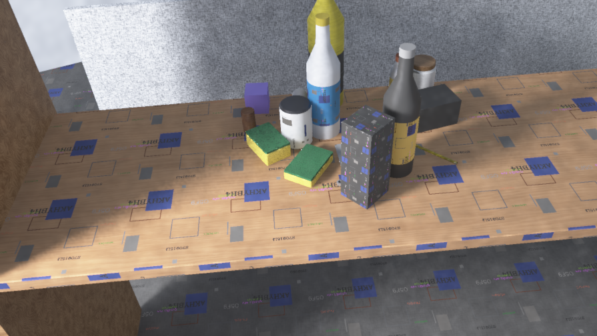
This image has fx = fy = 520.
Depth comparison of the box at pixel (438, 108) and the bottle at pixel (404, 111): the farther is the box.
A straight line from the can at pixel (296, 121) to the point at (309, 105) would be 1.8 inches long.
The camera depth at the can at pixel (296, 121) is 46.4 inches.
The camera is separated from the block at pixel (257, 97) by 52.1 inches.
Looking through the camera, the point at (304, 181) is about 44.6 inches away.
